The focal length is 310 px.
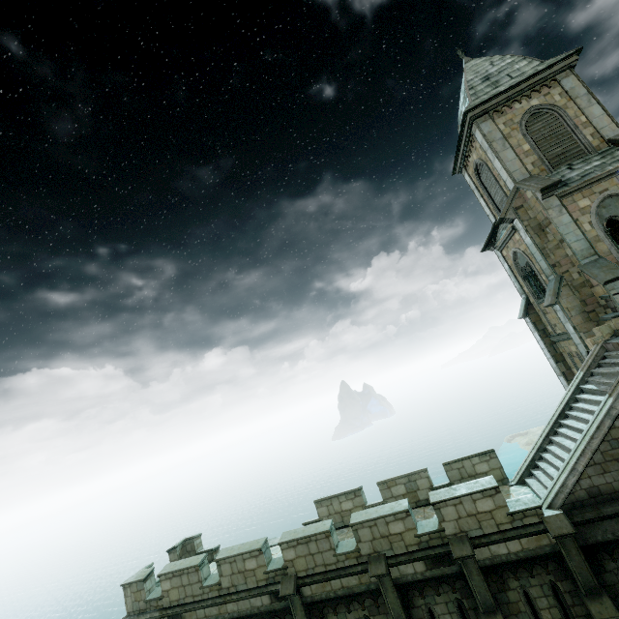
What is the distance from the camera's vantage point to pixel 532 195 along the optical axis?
14844 millimetres

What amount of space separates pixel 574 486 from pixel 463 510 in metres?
3.38

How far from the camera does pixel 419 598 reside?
34.0 ft

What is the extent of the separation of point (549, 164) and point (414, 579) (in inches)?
750

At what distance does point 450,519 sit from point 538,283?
13093 mm

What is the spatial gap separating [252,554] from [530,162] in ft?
72.2

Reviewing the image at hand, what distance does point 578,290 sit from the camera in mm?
14047

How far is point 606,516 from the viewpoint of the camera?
900 centimetres

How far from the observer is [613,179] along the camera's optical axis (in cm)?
1375

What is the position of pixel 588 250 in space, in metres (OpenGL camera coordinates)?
(12.23, 2.61, -13.56)

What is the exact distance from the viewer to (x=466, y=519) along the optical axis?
10125 mm

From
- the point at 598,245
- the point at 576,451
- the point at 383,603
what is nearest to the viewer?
the point at 576,451

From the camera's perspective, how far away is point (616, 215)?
44.3 ft

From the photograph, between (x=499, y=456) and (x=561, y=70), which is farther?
(x=499, y=456)

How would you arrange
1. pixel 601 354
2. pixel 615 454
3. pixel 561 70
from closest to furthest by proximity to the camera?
pixel 615 454 → pixel 601 354 → pixel 561 70

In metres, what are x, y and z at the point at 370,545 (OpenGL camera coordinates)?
(2.16, -8.32, -10.89)

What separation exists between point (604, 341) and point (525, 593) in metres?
9.46

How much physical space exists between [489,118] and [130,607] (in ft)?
96.4

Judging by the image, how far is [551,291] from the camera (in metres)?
14.5

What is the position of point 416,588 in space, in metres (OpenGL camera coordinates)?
(3.60, -9.39, -10.41)

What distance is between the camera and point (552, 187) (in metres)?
14.0

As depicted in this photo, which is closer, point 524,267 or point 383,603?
point 383,603

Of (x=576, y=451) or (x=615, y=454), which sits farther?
(x=576, y=451)
